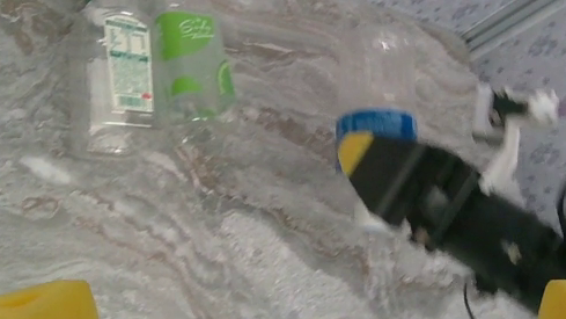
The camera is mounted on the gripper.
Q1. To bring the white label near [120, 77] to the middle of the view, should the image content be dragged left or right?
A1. Right

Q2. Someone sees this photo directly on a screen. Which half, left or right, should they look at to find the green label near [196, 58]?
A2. Left

